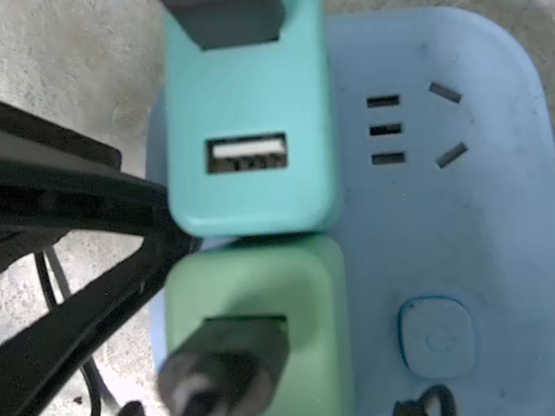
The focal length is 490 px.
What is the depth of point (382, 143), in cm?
11.5
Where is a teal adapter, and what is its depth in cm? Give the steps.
Location: (248, 99)
Opposite edges: (165, 104), (331, 91)
Apparent size = sqrt((331 - 165)^2 + (104 - 91)^2) = 167 px
Physical size: about 2.5 cm
Depth = focal length * physical size / apparent size = 490 * 2.5 / 167 = 7.3 cm
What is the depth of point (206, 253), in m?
0.073
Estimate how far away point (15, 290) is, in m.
0.165
